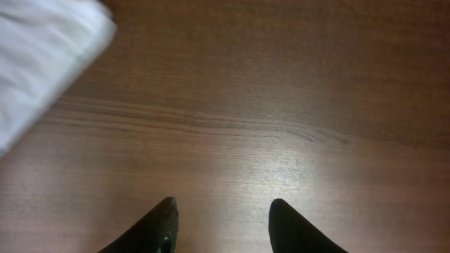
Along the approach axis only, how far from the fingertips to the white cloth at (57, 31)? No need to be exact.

Something like 0.18 m.

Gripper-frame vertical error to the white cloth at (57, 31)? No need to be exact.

The gripper should go 0.06 m up.

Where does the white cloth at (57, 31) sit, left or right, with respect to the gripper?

Left, that's it.

